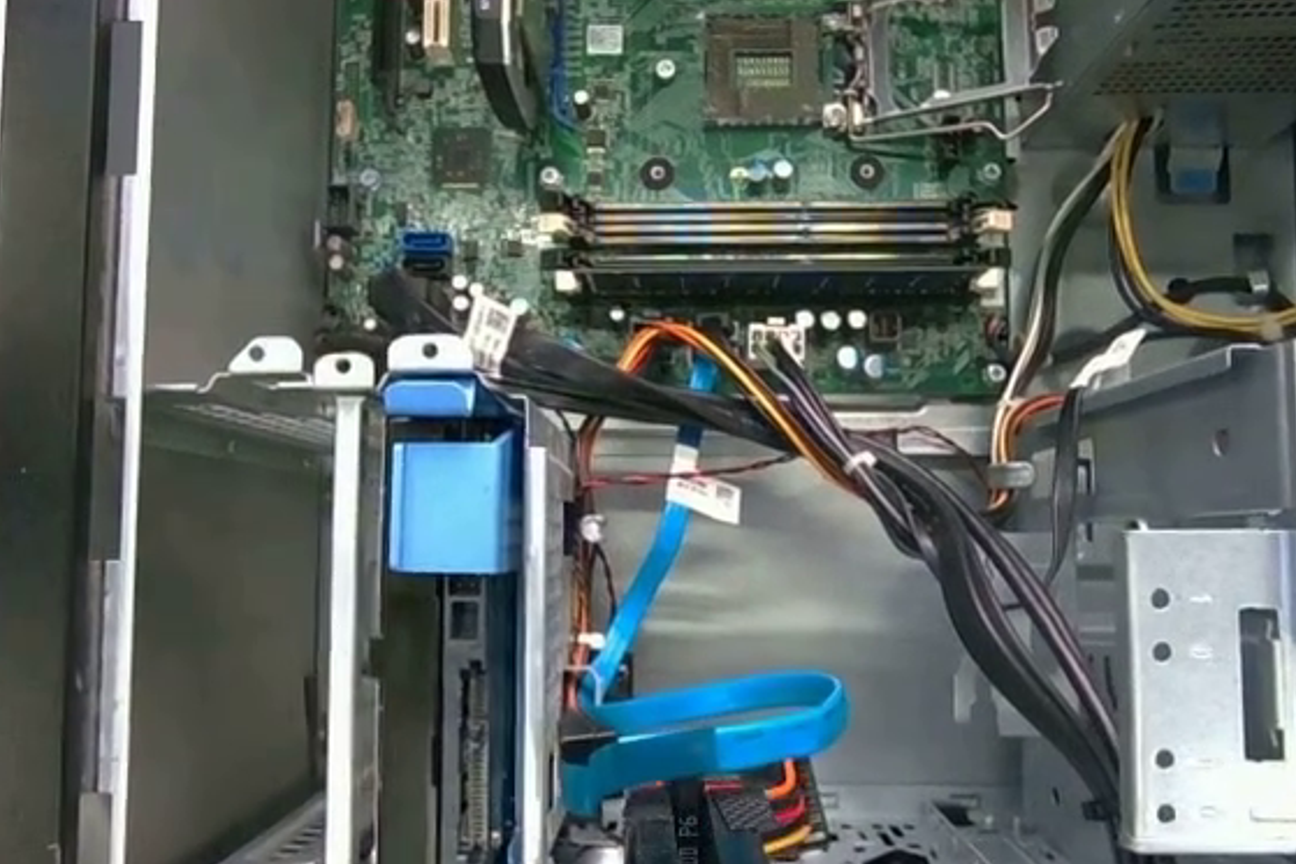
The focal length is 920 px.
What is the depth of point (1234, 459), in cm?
19.6
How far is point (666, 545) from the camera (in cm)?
27.5
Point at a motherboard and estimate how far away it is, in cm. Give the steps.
Location: (717, 119)
Edge pixels: (334, 119), (1010, 158)
Apparent size = √((1010 - 334)² + (158 - 119)²) = 677 px
Actual size ≈ 24.6 cm
Depth = focal length · actual size / apparent size = 920 · 24.6 / 677 = 33.4 cm
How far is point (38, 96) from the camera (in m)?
0.179
